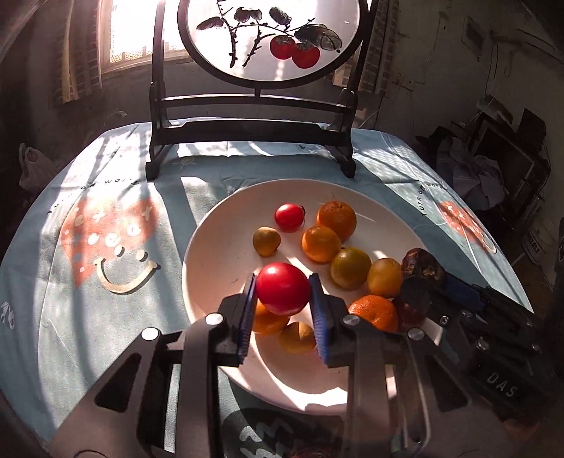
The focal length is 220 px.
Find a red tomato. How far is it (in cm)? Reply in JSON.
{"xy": [282, 286], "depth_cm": 10.4}
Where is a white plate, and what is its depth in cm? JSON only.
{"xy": [220, 258], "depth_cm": 19.6}
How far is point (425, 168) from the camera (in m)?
0.44
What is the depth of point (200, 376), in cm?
4.9
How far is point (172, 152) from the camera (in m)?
0.36
